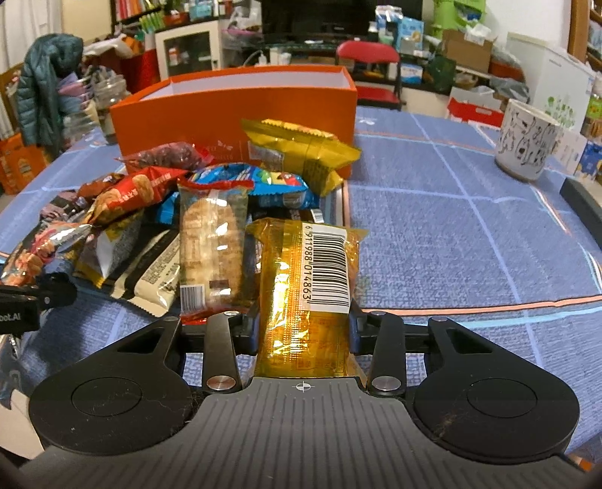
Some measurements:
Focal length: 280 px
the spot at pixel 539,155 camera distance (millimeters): 291
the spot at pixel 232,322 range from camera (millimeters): 92
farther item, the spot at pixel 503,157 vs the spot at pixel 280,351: spot at pixel 503,157
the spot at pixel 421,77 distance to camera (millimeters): 1264
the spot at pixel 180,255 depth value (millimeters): 171
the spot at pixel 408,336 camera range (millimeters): 84
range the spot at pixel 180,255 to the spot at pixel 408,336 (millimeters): 147
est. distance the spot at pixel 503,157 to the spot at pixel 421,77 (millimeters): 1227
